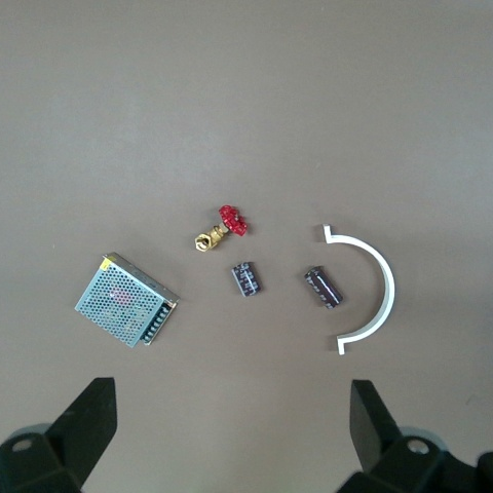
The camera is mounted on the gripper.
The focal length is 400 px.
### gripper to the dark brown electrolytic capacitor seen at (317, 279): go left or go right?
Right.

